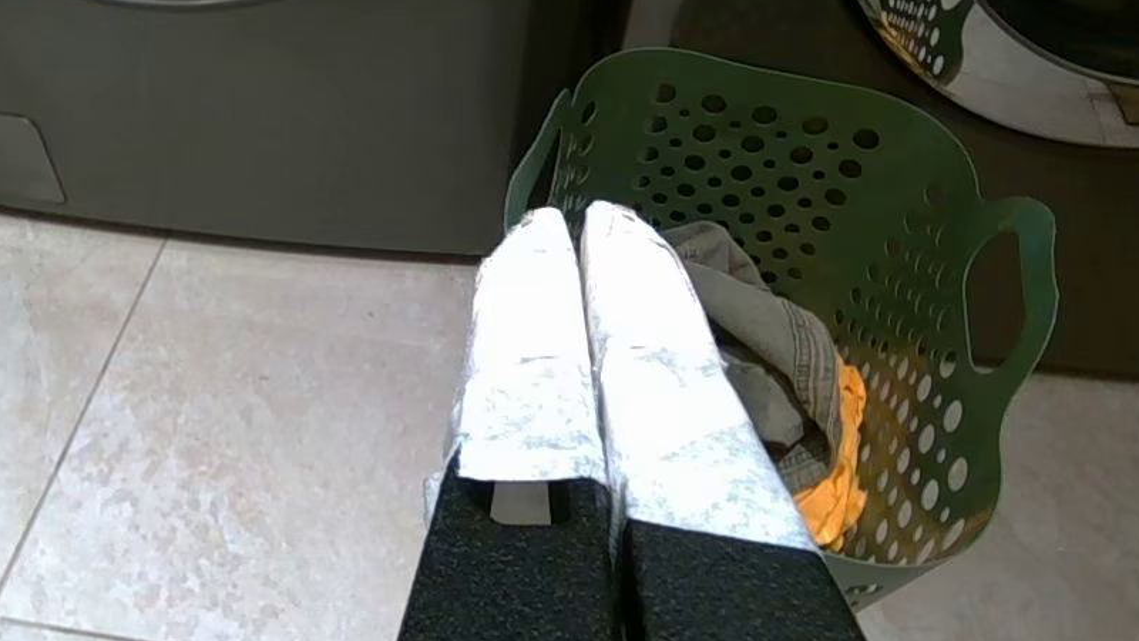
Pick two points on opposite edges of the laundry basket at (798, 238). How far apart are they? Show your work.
True size ≈ 36.9 cm
Edges: (631, 51), (1000, 464)
Size in pixels = √((1000 - 631)² + (464 - 51)²) = 554 px
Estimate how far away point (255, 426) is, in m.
0.811
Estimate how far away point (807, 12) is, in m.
0.638
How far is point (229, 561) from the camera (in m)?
0.731
